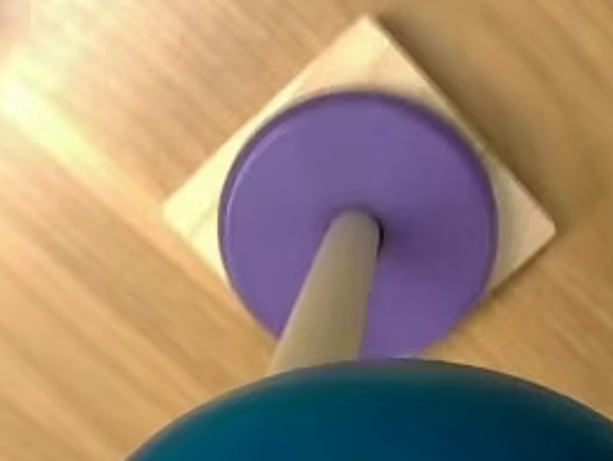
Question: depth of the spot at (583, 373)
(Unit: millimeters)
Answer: 289

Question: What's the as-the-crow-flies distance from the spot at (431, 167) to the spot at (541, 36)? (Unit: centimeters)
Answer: 6.2

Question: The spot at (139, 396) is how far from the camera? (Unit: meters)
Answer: 0.306

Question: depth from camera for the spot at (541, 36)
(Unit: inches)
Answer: 10.5

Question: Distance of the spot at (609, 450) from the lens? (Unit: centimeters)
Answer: 7.5

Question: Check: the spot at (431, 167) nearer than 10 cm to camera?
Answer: no

